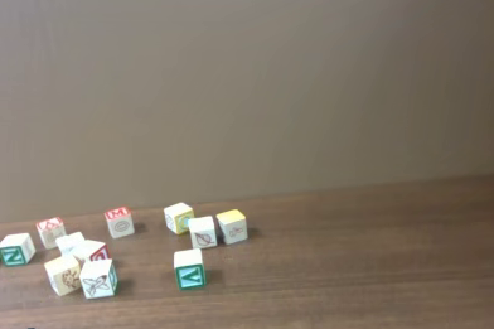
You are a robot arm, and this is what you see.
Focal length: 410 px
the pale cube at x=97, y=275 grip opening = 36 millimetres
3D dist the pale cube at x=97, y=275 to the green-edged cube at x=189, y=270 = 97 millimetres
